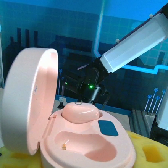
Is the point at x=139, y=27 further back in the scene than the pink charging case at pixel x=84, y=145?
yes
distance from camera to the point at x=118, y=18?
60.7 cm
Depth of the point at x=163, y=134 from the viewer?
37.7 cm
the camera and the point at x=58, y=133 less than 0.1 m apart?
yes
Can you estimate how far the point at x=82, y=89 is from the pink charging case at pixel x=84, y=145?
40.4 cm
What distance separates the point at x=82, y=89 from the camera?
46.6 cm
